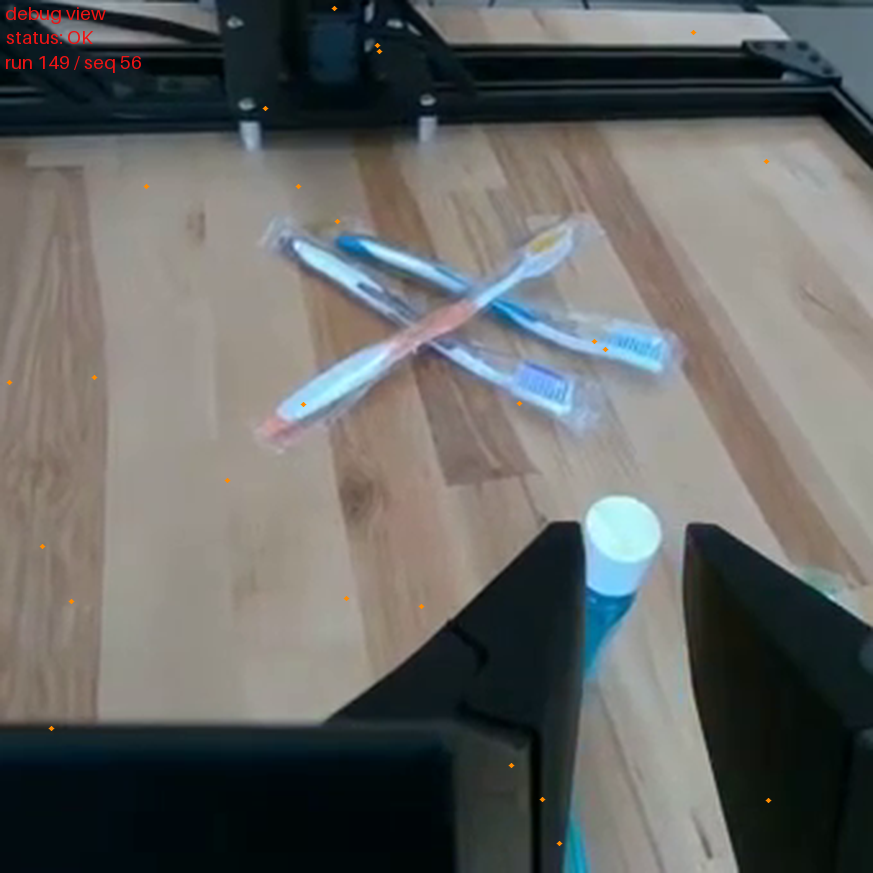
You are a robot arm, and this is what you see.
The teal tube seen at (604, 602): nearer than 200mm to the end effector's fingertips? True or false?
True.

